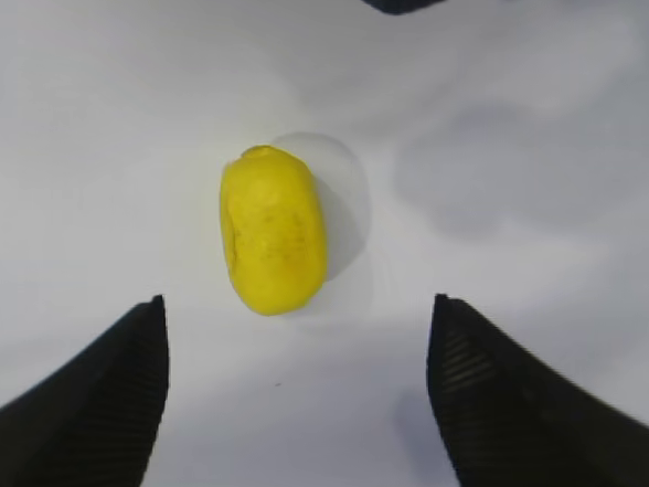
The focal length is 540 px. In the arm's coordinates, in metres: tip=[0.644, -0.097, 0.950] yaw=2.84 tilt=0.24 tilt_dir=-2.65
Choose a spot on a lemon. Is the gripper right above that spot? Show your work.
Lemon: at (274, 232)
Going straight down, the gripper lands at: (256, 234)
Gap right in the image ≈ 0.006 m
Gap up in the image ≈ 0.001 m
Image right, in the arm's axes = (cos(yaw), sin(yaw)) = (cos(2.84), sin(2.84)) = (-0.955, 0.297)
Image up, in the arm's axes = (-sin(yaw), cos(yaw)) = (-0.297, -0.955)
Move = gap right × image right + gap up × image up = 0.006 × (-0.955, 0.297) + 0.001 × (-0.297, -0.955) = (-0.006, 0.001) m
New position = tip + move = (0.644, -0.097) + (-0.006, 0.001) = (0.638, -0.096) m
Distance to move = √((-0.006)² + 0.001²) = 0.006 m
Lined up (within 0.02 m)? 0.006 < 0.02, so yes
